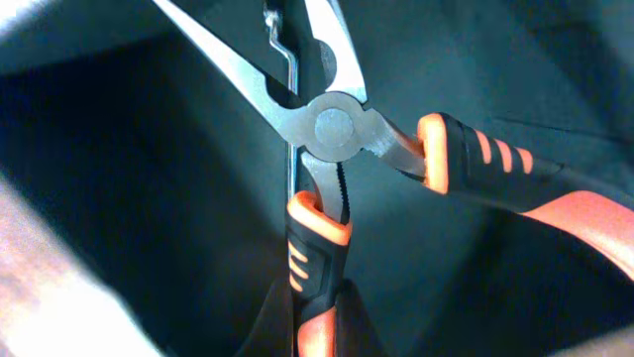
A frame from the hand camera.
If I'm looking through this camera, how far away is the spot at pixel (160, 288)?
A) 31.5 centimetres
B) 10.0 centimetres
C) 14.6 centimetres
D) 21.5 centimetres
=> C
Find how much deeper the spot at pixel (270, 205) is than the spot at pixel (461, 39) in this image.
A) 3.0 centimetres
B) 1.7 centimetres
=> A
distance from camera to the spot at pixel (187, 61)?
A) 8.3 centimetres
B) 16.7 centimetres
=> B
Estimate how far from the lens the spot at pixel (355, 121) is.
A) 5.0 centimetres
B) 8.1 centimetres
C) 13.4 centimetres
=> B
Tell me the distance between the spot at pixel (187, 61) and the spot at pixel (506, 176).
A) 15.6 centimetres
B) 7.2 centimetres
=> A
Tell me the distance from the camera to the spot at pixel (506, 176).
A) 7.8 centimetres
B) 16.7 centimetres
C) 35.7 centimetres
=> A
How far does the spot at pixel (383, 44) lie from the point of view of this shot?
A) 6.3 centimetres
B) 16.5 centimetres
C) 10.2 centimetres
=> B
